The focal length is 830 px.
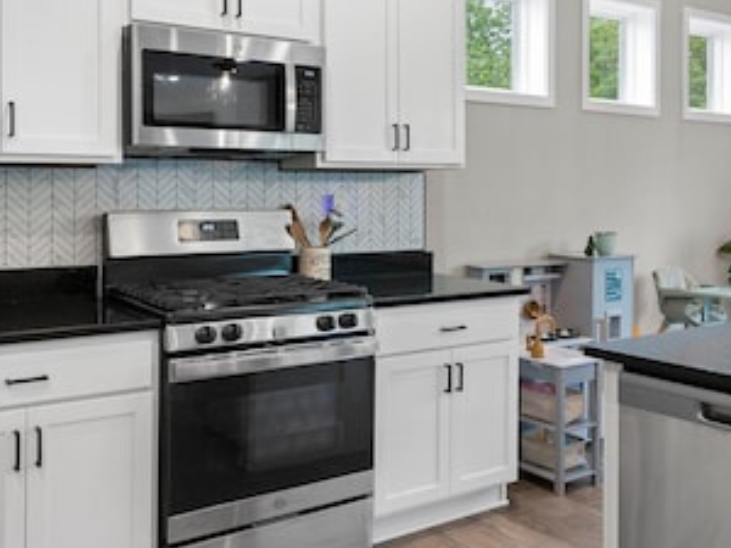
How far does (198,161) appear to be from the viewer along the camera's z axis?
3240mm

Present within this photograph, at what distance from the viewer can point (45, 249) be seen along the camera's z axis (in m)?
2.94

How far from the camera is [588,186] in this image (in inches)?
189

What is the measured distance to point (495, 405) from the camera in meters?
3.43

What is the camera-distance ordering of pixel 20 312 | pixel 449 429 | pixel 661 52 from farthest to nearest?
1. pixel 661 52
2. pixel 449 429
3. pixel 20 312

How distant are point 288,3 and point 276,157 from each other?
0.62 meters

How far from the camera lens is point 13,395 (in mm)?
2302

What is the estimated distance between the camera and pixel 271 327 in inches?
106

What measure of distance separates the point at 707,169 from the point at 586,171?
1.24 meters

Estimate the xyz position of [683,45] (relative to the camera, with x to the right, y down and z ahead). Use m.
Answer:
(2.03, -1.47, 5.27)

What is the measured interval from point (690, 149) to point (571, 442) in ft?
8.21

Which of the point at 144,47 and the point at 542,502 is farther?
the point at 542,502

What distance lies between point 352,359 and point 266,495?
1.73ft

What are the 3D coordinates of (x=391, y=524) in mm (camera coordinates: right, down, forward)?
(96, 939, 3216)

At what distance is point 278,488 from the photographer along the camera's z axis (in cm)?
278

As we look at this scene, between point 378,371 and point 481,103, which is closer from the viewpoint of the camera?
point 378,371

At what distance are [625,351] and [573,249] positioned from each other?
110 inches

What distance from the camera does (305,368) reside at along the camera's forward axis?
110 inches

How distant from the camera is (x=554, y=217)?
4.63 m

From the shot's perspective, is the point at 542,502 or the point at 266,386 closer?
the point at 266,386

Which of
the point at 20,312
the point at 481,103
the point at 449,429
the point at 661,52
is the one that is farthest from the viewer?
the point at 661,52

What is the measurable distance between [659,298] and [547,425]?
5.30 ft

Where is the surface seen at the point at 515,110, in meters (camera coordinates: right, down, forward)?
(0.80, -0.87, 4.40)
